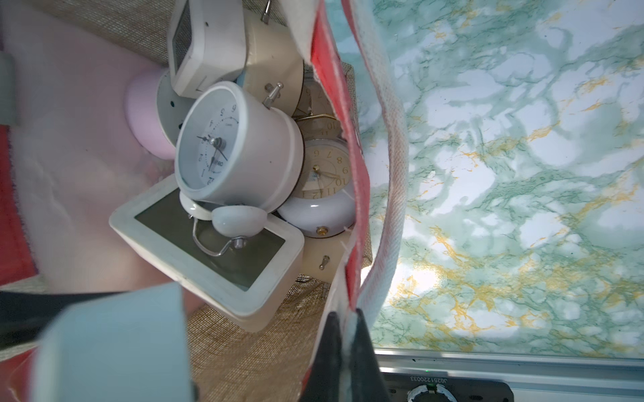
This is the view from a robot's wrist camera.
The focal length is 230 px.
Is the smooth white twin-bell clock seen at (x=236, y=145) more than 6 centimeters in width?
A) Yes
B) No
A
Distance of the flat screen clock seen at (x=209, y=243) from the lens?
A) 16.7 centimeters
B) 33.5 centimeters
A
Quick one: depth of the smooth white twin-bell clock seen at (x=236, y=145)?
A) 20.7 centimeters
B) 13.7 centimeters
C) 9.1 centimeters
B
